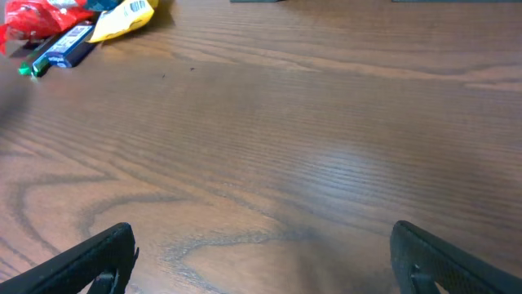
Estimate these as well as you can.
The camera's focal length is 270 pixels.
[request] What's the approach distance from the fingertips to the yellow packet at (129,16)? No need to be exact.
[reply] Close to 0.34 m.
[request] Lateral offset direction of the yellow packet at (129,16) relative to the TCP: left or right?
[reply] Left, I think.
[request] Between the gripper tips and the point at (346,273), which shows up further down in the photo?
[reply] In the photo, the point at (346,273) appears further down.
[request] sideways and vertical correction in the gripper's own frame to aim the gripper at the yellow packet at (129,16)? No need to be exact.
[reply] Go 0.18 m left and 0.08 m up.
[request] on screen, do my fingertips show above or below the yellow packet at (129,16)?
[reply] The fingertips appear below the yellow packet at (129,16) in the picture.
